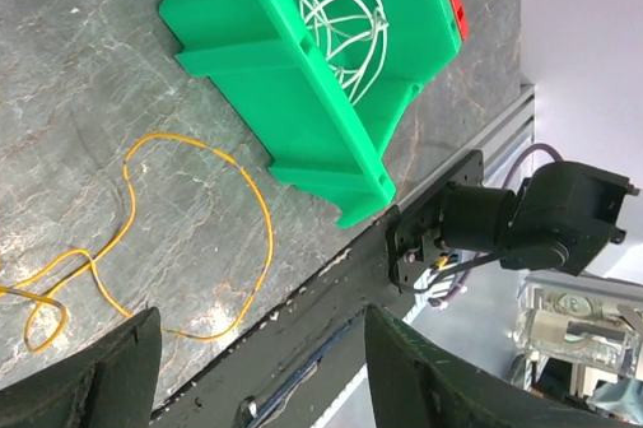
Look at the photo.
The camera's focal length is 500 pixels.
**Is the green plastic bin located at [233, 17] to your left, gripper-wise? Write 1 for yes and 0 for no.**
1

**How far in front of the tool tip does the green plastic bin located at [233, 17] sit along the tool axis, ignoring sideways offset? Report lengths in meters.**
The green plastic bin located at [233, 17]: 0.126 meters.

